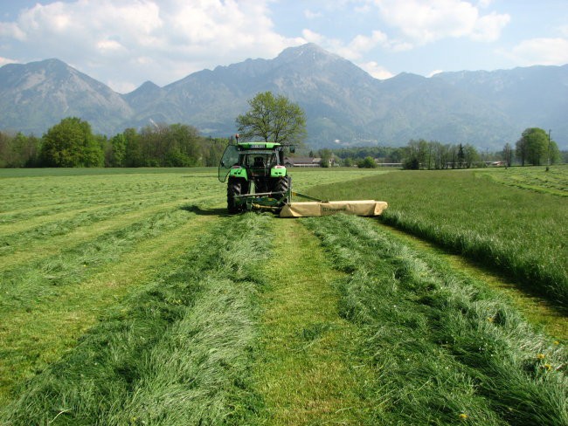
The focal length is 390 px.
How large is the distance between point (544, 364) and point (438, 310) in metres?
1.26

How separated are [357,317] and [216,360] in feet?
5.40

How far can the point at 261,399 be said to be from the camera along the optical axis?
9.29ft

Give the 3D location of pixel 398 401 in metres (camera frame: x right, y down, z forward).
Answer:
(0.82, 1.34, 2.76)

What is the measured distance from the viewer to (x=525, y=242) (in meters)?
7.10

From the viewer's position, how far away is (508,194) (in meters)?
19.6

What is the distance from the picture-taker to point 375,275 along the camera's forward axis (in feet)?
19.0

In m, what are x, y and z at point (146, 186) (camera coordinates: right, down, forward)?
(-10.42, -2.02, 29.41)

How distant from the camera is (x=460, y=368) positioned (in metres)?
3.08

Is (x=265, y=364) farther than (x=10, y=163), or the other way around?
(x=10, y=163)

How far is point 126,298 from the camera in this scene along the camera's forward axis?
5.05 metres

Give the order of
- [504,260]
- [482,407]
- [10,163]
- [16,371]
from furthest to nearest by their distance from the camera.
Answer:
[10,163], [504,260], [16,371], [482,407]

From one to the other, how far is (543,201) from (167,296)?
1679cm

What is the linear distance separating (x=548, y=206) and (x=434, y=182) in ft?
57.0

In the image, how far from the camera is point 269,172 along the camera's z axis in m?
13.5

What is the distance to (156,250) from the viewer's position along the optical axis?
7.93 m

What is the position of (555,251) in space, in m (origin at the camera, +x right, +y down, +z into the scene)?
(4.37, 0.63, 6.25)

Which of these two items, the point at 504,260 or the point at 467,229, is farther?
the point at 467,229

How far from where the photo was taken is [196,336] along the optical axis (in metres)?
3.62

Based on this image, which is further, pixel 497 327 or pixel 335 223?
pixel 335 223

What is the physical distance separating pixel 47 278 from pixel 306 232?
18.6 ft

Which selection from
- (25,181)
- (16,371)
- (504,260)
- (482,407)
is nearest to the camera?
(482,407)

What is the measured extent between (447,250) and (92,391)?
22.6ft
